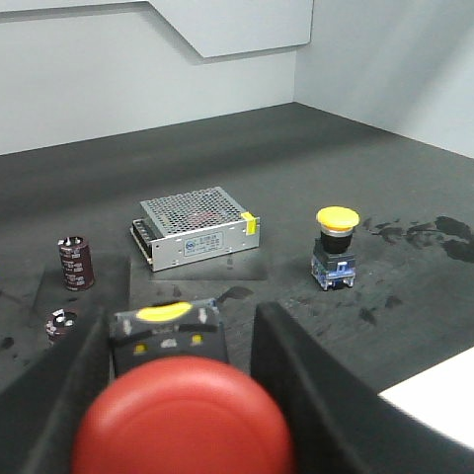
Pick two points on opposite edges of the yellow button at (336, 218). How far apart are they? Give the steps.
Real size ≈ 3.9 cm
Endpoints: (316, 218), (358, 218)
Size in the image = 358 - 316 = 42 px
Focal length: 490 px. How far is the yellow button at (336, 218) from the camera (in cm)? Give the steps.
Depth = focal length · real size / size in the image = 490 · 3.9 / 42 = 45.5 cm
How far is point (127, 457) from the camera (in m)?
0.086
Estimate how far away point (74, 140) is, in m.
0.955
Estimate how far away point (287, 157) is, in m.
0.824
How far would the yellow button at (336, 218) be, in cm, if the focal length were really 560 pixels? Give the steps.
Depth = focal length · real size / size in the image = 560 · 3.9 / 42 = 52.0 cm
